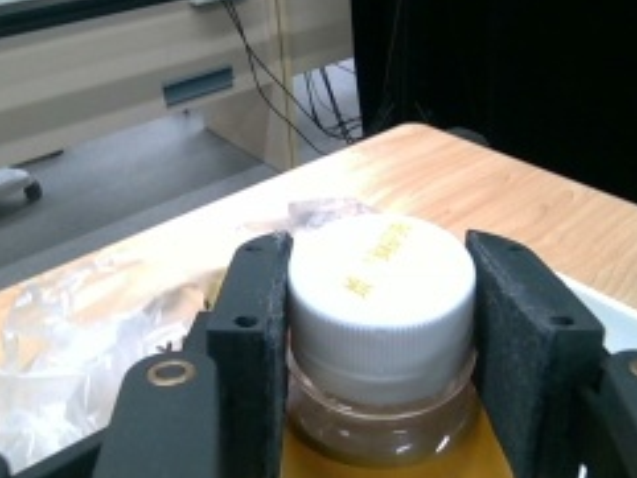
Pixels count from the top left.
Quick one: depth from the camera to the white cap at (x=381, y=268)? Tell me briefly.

0.090 m.

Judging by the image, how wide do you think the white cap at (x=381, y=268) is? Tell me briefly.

Best guess: 0.027 m.

